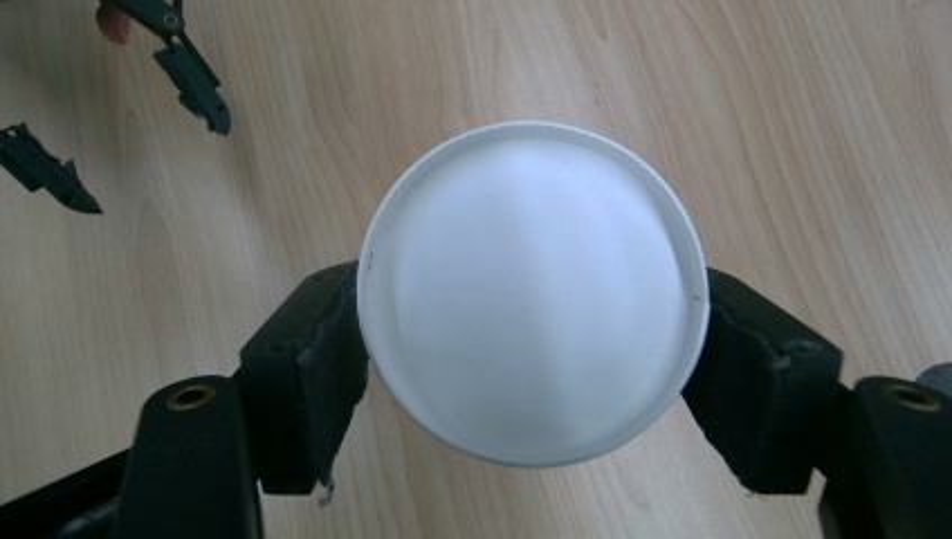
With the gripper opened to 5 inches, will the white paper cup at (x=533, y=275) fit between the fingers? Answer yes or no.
Yes.

